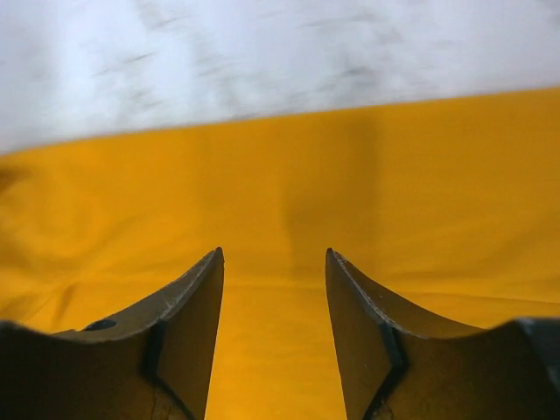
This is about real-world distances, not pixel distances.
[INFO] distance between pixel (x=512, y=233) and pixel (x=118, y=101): 9.8 inches
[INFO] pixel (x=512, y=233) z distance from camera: 6.7 inches
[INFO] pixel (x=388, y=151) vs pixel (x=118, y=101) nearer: Pixel (x=388, y=151)
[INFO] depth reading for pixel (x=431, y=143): 7.1 inches
